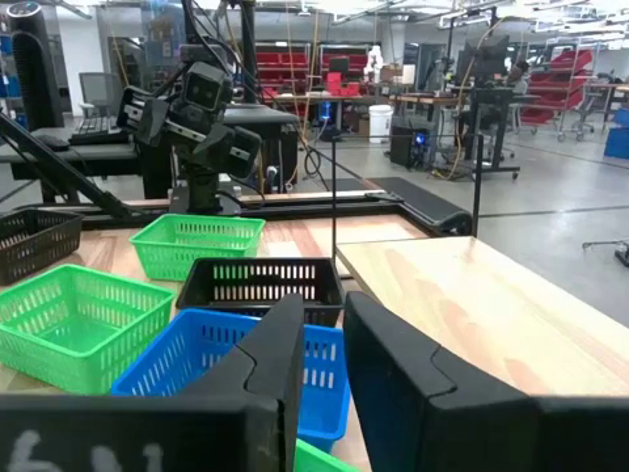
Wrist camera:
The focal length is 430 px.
(1) What's the camera depth reading for the spot at column 58, row 334?
Solution: Approximately 16 inches.
(2) what depth is the spot at column 118, row 186 at
Solution: Approximately 40 inches.
(3) How far is the spot at column 558, row 211 from me, looking through this camera?
Solution: Approximately 139 inches.
